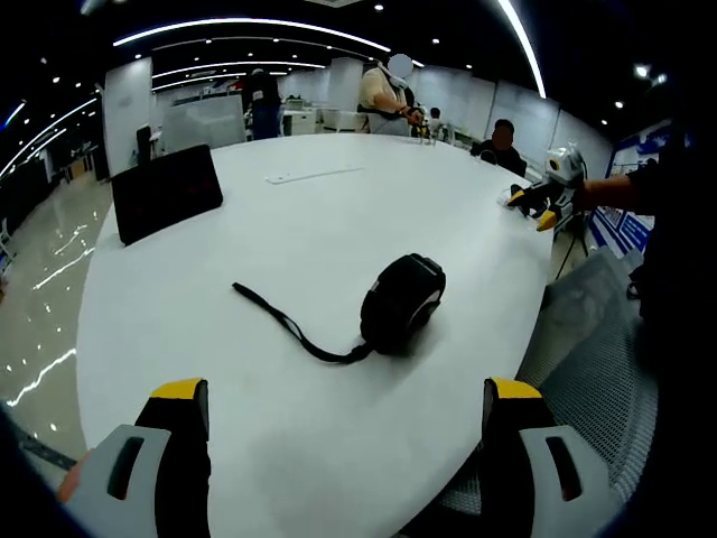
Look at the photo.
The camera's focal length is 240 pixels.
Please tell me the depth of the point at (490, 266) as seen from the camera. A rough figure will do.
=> around 38 centimeters
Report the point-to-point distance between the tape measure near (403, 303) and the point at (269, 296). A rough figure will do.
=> around 16 centimeters
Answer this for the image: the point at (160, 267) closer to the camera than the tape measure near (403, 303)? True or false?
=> false
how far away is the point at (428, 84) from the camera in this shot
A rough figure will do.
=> around 458 centimeters
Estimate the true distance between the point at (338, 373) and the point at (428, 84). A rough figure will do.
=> around 699 centimeters
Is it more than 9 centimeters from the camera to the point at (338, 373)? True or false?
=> true
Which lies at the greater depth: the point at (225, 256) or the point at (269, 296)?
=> the point at (225, 256)
